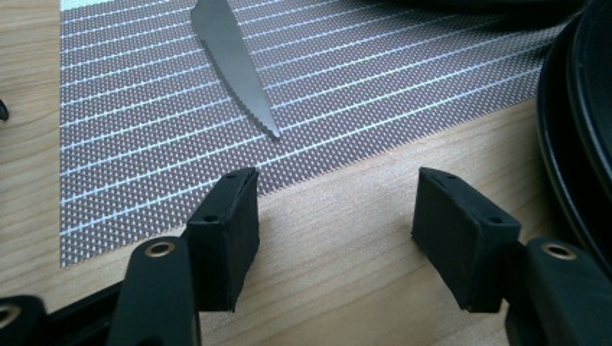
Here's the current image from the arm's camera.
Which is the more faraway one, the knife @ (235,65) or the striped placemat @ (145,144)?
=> The knife is further away.
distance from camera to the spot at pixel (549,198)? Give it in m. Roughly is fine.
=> 0.11 metres, roughly.
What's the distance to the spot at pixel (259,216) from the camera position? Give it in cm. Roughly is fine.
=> 11 centimetres or so.
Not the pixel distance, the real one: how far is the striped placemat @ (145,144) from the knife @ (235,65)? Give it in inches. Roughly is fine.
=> Roughly 2 inches.
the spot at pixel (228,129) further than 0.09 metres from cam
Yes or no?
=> yes
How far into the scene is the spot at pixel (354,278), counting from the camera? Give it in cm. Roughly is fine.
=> Its depth is about 10 centimetres.
